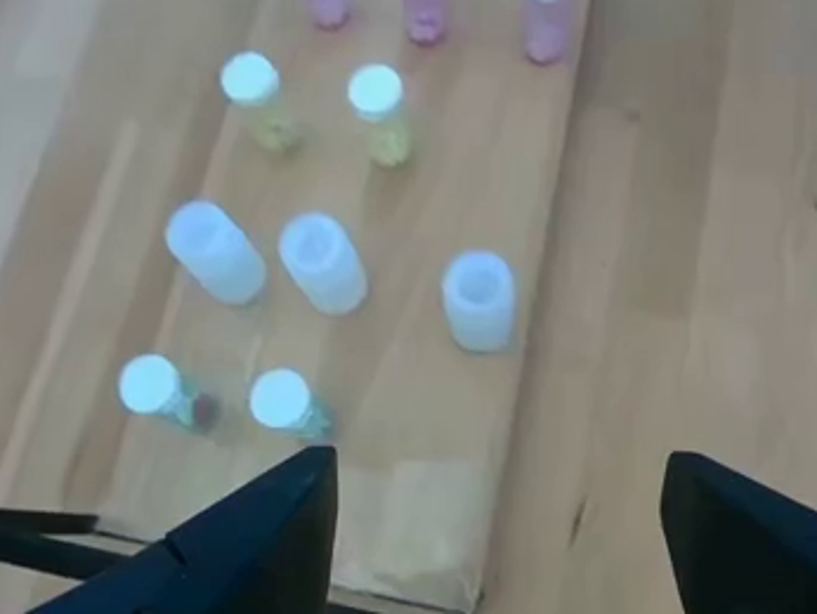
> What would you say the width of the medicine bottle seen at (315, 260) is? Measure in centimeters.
Looks like 3.2cm.
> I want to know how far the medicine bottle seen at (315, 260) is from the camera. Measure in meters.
Estimated at 0.355m.
